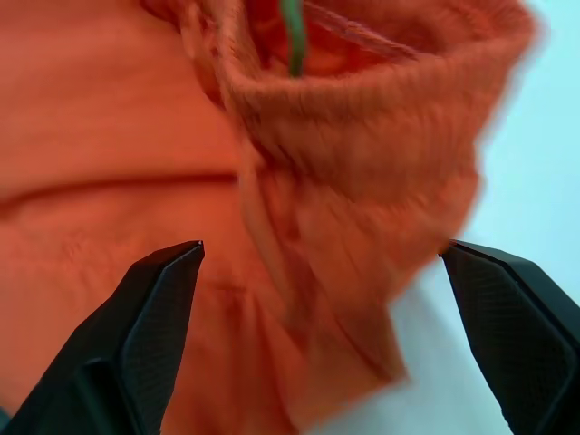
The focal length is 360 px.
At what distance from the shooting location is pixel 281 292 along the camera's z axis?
0.10 meters

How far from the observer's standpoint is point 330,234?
90 millimetres

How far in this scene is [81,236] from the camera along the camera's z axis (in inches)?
4.82

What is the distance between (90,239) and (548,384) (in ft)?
0.43

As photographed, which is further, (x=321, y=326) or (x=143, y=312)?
(x=321, y=326)

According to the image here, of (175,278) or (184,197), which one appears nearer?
(175,278)

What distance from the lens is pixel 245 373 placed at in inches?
4.36

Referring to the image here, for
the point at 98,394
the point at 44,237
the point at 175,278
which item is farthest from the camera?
the point at 44,237

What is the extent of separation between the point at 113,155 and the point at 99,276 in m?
0.04

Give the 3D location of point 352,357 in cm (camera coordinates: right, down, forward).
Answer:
(1.9, 4.1, 10.3)

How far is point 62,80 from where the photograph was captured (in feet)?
0.46

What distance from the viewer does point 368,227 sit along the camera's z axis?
0.277 ft

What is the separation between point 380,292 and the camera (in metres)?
0.09

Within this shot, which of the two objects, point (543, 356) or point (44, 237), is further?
point (44, 237)

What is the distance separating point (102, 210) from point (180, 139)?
3.8 cm

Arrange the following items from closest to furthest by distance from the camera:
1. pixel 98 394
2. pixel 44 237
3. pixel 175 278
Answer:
pixel 98 394, pixel 175 278, pixel 44 237

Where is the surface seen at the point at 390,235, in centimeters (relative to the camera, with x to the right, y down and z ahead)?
(2.4, 0.4, 8.3)

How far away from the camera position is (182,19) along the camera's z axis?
0.464ft

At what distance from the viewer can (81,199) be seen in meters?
0.13

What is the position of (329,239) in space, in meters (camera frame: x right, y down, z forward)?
(0.011, 0.006, 0.090)

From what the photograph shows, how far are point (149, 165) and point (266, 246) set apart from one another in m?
0.06

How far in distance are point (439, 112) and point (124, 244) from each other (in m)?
0.10

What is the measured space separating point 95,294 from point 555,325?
0.12m
